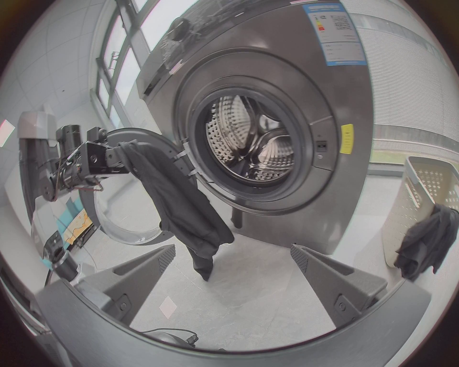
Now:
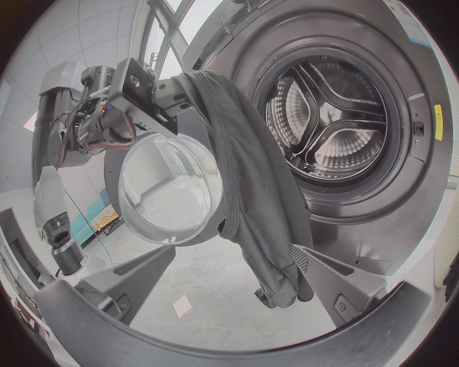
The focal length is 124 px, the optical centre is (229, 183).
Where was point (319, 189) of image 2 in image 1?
[250, 190]
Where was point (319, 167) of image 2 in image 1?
[262, 166]
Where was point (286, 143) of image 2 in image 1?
[235, 147]
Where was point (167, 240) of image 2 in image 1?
[139, 240]
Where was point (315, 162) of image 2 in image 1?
[259, 162]
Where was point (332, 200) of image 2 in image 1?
[258, 198]
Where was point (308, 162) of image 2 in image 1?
[253, 162]
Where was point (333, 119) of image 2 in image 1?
[270, 127]
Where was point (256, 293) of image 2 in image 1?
[219, 275]
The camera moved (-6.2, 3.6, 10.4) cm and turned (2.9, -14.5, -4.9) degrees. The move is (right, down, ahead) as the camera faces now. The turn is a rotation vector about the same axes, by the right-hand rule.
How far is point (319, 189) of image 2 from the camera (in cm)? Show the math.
Match in image 1: (250, 190)
Lens distortion: too large to triangulate
Depth by eye ≈ 28.0 cm
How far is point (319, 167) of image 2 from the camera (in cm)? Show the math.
Match in image 1: (262, 166)
Lens distortion: too large to triangulate
Depth by eye ≈ 47.3 cm
